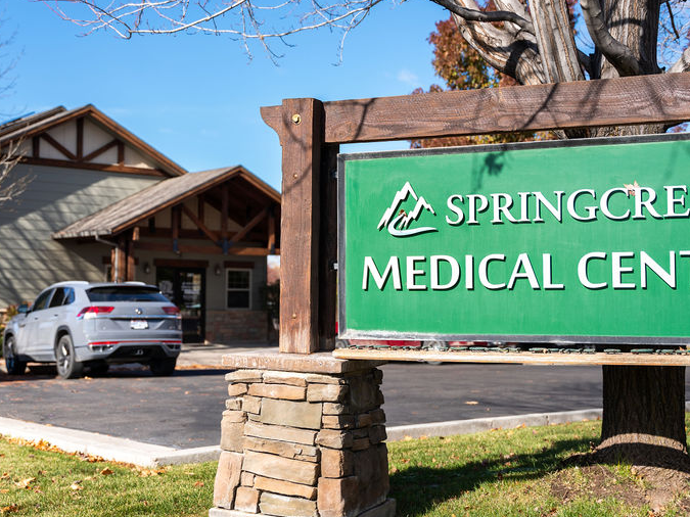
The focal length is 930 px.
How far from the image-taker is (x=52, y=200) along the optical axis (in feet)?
86.1

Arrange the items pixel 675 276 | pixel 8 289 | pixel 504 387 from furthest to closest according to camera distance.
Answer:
pixel 8 289 → pixel 504 387 → pixel 675 276

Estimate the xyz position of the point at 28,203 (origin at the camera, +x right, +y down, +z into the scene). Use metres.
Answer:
(-8.89, -1.53, 25.73)

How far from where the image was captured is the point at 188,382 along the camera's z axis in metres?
15.6

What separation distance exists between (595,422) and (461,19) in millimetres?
5280

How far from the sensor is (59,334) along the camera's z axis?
16.5m

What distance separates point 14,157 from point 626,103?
22.1 m

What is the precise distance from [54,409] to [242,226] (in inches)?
675

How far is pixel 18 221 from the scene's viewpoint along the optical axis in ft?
84.0

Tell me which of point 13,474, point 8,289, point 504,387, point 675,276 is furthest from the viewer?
point 8,289

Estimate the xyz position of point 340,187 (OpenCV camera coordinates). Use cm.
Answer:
(-3, -46, 604)

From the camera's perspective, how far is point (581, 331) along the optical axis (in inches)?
215

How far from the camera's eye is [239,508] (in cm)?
581

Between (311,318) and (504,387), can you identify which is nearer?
(311,318)

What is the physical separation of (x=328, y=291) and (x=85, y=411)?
250 inches

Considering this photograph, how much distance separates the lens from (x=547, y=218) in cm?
557

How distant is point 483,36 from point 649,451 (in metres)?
3.32

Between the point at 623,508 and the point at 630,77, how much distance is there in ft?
9.08

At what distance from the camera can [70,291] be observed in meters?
16.7

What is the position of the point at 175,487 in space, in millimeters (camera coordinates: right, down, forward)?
(-1258, 1699, 6875)

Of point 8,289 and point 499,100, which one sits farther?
point 8,289

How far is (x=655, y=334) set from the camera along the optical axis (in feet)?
17.4

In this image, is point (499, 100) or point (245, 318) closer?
point (499, 100)
